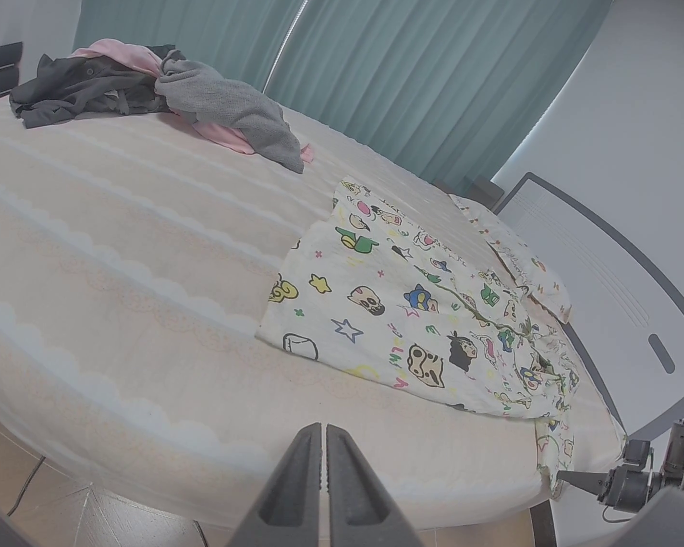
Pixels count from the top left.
* **farther one between the surface at x=518, y=455 and the surface at x=270, y=129:** surface at x=270, y=129
* **spatial distance the surface at x=518, y=455 to the surface at x=479, y=301 (inches):** 11
* **depth gap the surface at x=407, y=134 vs the surface at x=385, y=423 (inches):** 53
* **line length the surface at x=407, y=134 to the surface at x=385, y=423 (inches):** 68
* **range the surface at x=510, y=121 to the surface at x=410, y=158 (inches):** 31
* **farther object (the surface at x=479, y=301 | the surface at x=510, y=121):** surface at x=510, y=121
* **sensor-to-surface at x=410, y=158 distance (inches):** 63
